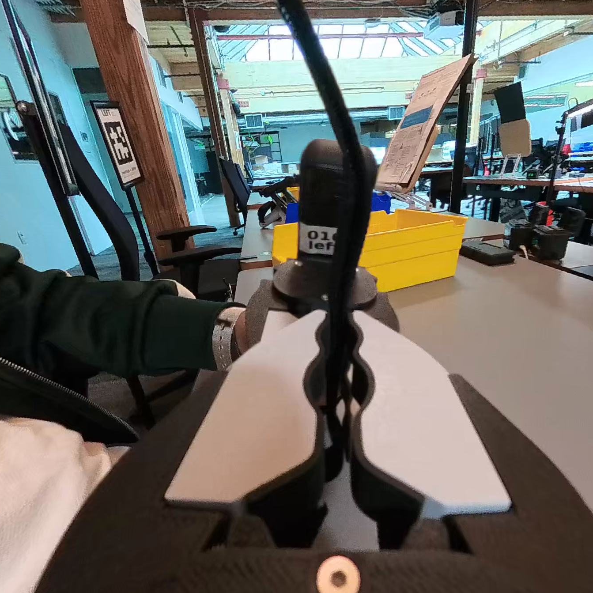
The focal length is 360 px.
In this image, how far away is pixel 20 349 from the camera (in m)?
0.334

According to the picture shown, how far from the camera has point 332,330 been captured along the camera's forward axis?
126 millimetres

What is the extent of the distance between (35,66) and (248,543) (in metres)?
0.998

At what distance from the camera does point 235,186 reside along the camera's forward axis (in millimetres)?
2502

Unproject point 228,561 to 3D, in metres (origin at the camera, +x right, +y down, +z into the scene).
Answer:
(-0.010, 0.039, 0.050)

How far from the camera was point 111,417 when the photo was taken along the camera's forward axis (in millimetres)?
361

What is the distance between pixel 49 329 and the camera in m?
0.338

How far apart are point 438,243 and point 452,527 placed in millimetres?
584

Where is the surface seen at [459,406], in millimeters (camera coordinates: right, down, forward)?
(40, 27, 79)

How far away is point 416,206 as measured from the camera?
4.707ft

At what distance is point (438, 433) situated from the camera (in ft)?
0.237

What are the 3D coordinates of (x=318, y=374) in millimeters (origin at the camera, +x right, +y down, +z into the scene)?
(7, 23, 100)

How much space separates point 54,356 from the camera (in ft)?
1.138

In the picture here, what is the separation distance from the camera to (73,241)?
87.6 cm

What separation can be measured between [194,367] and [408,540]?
0.310m
